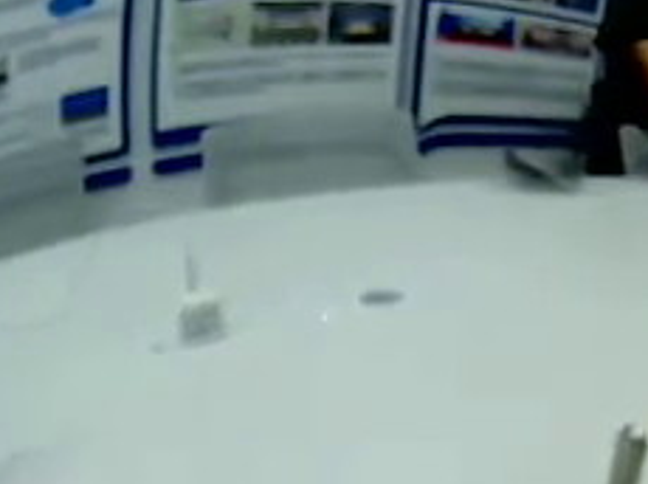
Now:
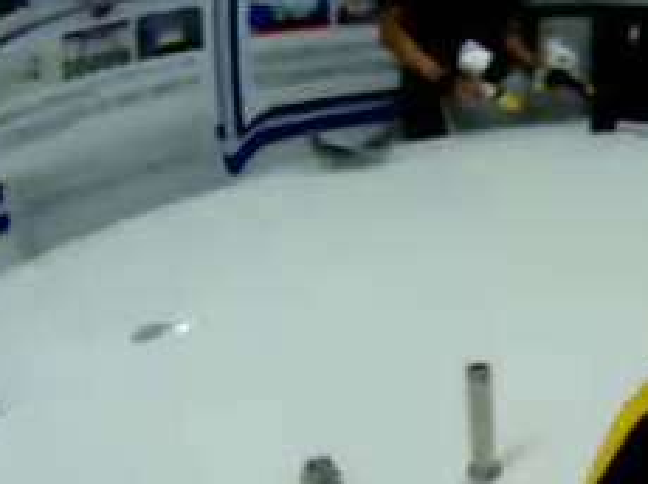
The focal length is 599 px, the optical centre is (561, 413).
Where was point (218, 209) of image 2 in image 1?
[418, 201]
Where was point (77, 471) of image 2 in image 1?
[326, 398]
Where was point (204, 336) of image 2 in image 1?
[439, 311]
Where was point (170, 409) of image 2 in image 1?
[419, 366]
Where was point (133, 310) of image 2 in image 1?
[358, 273]
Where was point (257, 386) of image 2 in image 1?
[505, 364]
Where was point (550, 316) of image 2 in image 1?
out of view
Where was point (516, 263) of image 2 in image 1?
out of view
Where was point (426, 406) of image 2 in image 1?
out of view
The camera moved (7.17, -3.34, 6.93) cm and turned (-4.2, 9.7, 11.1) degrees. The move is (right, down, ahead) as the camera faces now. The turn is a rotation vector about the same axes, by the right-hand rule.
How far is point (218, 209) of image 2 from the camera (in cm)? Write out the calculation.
Match in image 1: (418, 201)
Lens distortion: too large to triangulate
Estimated depth ≈ 77.2 cm
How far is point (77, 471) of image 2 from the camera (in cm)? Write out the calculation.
Match in image 1: (326, 398)
Lens distortion: too large to triangulate
Estimated depth ≈ 26.5 cm
